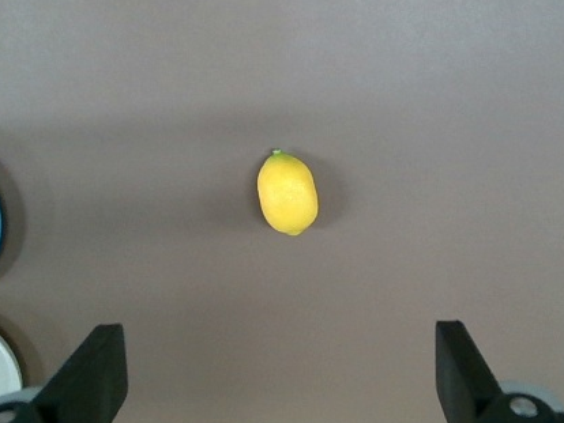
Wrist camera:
Operator: How much is the width of the lemon seen at x=288, y=191 (inches)? Roughly is fine. Tell me briefly.
Robot: It's about 2 in across.
Operator: What would a ruler say the lemon seen at x=288, y=191 is, lengthwise (inches)? Roughly is fine. Tell me briefly.
Robot: Probably 4 in.
Operator: How far into the scene is the lemon seen at x=288, y=191, counting from the camera (inches)? Roughly is fine. Tell me briefly.
Robot: Roughly 21 in.
